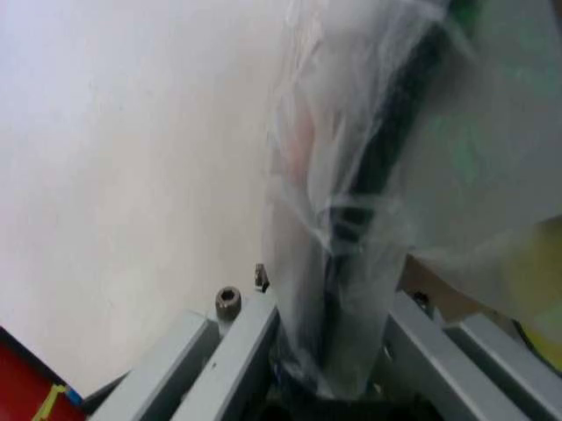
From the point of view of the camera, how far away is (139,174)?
1.447 ft

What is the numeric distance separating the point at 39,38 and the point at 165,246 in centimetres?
27.0

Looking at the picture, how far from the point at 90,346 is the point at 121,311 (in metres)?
0.09

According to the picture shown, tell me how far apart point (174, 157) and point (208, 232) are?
0.374ft

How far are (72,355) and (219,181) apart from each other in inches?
15.65

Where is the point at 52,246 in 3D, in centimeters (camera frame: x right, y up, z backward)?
(-37.1, -4.0, -46.0)

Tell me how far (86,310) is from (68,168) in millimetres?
207

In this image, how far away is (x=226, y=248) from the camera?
514 mm

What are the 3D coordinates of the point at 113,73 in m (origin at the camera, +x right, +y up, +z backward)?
(-0.226, 0.144, -0.385)

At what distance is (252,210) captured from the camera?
19.52 inches

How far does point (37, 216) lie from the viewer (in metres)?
0.44

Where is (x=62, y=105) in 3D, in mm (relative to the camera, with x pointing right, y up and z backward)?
(-299, 112, -389)

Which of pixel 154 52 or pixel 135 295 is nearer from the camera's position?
pixel 154 52

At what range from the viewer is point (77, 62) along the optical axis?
0.37m

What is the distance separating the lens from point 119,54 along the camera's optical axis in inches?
14.89

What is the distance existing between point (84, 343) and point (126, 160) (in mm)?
304

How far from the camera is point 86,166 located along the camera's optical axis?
0.42 metres

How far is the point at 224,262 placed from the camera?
0.52 metres

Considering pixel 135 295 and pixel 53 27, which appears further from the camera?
pixel 135 295

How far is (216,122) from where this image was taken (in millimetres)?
432

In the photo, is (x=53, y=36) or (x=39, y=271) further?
(x=39, y=271)
